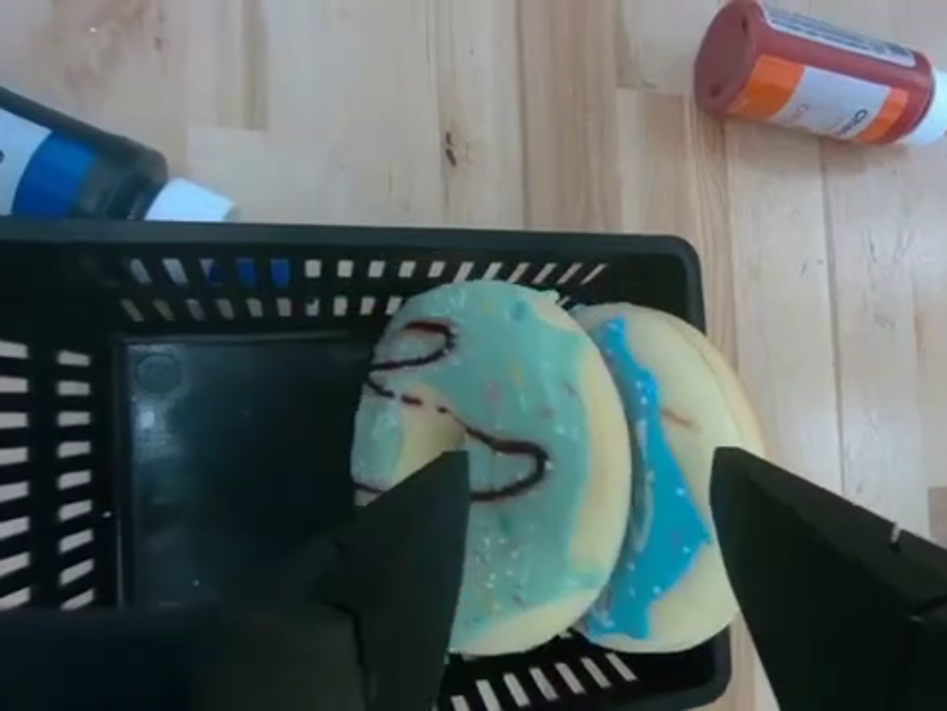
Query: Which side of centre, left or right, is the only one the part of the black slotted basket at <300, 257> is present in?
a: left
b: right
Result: a: left
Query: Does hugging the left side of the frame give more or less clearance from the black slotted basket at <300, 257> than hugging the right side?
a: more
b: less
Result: b: less
